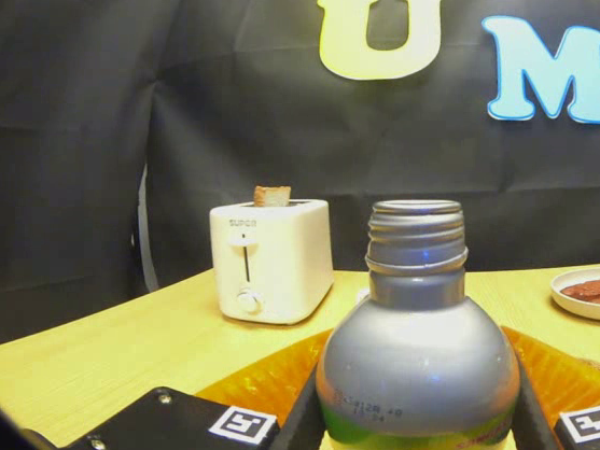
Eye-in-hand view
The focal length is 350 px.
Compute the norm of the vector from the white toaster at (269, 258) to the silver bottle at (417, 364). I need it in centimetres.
~32.7 centimetres
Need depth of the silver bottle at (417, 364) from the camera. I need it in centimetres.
~8.5 centimetres
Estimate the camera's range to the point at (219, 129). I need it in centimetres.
~81.7 centimetres
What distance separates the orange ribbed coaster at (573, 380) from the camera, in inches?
~3.0 inches
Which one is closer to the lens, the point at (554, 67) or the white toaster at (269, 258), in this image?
the white toaster at (269, 258)
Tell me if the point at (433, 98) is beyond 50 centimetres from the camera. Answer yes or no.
yes
